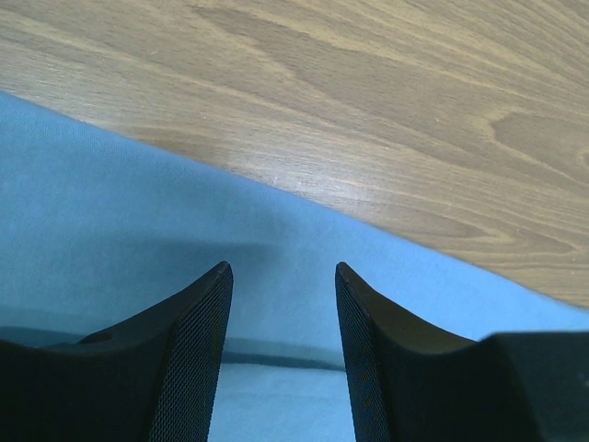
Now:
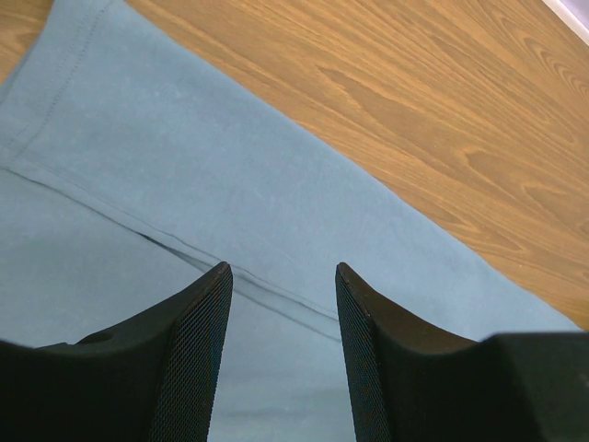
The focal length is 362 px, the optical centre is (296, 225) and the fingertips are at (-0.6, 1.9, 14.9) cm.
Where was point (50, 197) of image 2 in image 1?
out of view
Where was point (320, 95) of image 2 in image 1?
[204, 65]
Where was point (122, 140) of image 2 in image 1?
out of view
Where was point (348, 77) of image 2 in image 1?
[260, 20]
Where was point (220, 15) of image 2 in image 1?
out of view
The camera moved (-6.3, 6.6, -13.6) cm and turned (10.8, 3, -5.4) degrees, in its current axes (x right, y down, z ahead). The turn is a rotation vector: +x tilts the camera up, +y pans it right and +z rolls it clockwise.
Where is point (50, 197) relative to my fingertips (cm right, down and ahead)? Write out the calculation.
In image 1: out of view, so can't triangulate
Estimated depth ≈ 21.7 cm
Right of the camera ≈ -15.0 cm
Down from the camera ≈ -1.7 cm
Offset = (right, down, depth) - fingertips = (-15.0, -1.7, 21.7) - (-0.6, 1.9, 14.9) = (-14.4, -3.6, 6.8) cm
Between the fingers? no
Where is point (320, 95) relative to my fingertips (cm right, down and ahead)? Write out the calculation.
In image 1: (204, 65)
Lens distortion: small
With the camera's turn undone = (204, 65) rotated by (-10.8, -3, 5.4) degrees = (202, 131)
Shift in x = 202 - 320 = -118 px
Pixels from centre = 202 - 296 = -94 px
Depth = (focal length * move right - pixels from centre * move ahead) / shift = (362 * (-6.3) - (-94) * (-13.6)) / (-118) = (-2280.6 - 1278.4) / (-118) = -3559 / (-118) = 30.2 cm
Right of the camera = (x - centre x) * depth / focal length = (320 - 296) * 30.2 / 362 = 2.0 cm
Down from the camera = (y - centre y) * depth / focal length = (95 - 225) * 30.2 / 362 = -10.8 cm
Offset = (right, down, depth) - fingertips = (2.0, -10.8, 30.2) - (-0.6, 1.9, 14.9) = (2.6, -12.7, 15.3) cm
Between the fingers? no
